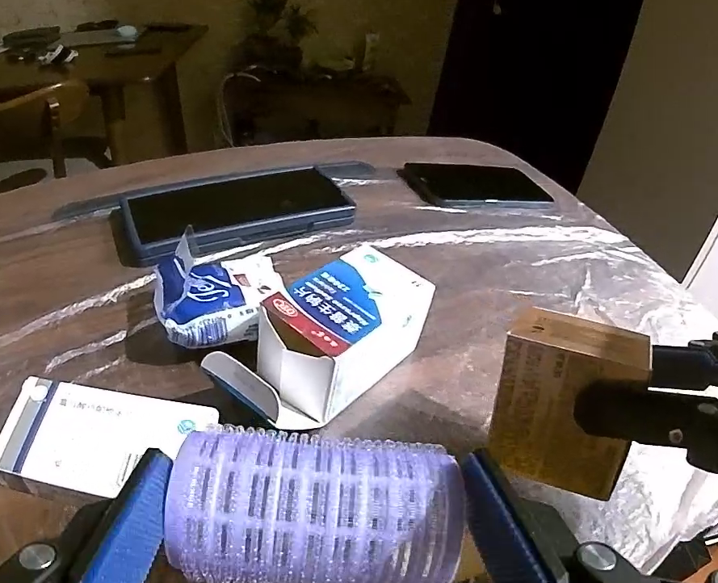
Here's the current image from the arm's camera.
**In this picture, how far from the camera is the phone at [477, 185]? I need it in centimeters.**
It's roughly 42.8 cm from the lens.

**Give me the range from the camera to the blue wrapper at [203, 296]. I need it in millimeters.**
Approximately 223 mm.

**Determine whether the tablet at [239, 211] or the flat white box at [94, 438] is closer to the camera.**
It's the flat white box.

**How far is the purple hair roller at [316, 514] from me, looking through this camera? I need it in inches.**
It's about 3.9 in away.

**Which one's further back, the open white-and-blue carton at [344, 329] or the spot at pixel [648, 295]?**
Probably the spot at pixel [648, 295].

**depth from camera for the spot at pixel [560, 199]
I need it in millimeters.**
458 mm from the camera.

